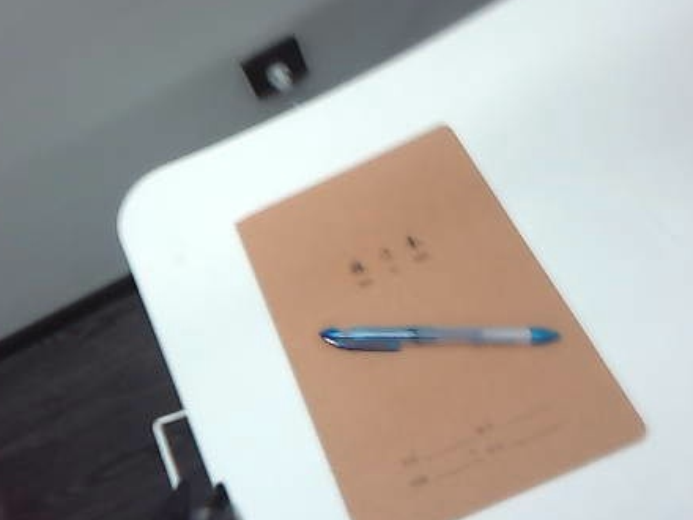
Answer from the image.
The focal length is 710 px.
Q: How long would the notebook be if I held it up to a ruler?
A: about 24.9 centimeters
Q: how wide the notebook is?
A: about 17.6 centimeters
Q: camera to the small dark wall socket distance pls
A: about 102.1 centimeters
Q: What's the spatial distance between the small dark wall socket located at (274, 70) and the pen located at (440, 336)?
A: about 64.0 centimeters
